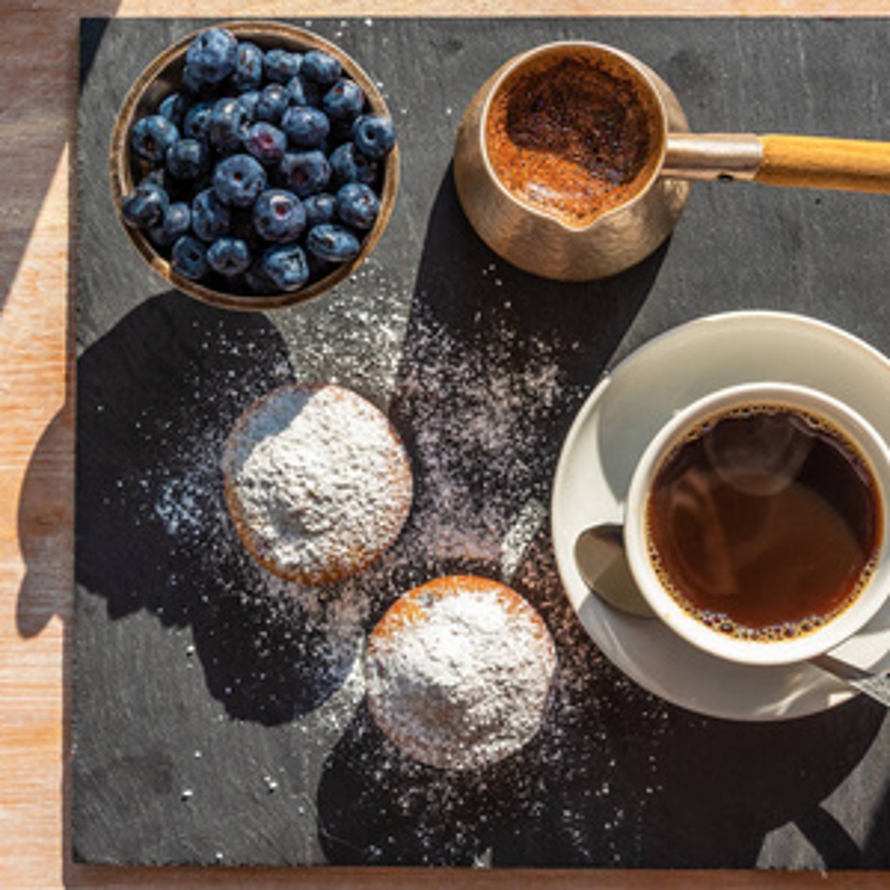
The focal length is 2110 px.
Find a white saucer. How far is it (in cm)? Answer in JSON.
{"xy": [683, 384], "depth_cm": 73.5}
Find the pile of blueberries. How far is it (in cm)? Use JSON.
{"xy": [259, 167], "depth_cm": 69.8}
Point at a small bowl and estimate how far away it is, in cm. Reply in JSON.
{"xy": [170, 84], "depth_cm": 72.3}
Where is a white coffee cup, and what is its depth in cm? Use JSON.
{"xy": [882, 559], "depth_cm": 69.8}
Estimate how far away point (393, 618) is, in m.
0.755
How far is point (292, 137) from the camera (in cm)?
70.5
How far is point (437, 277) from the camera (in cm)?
77.3
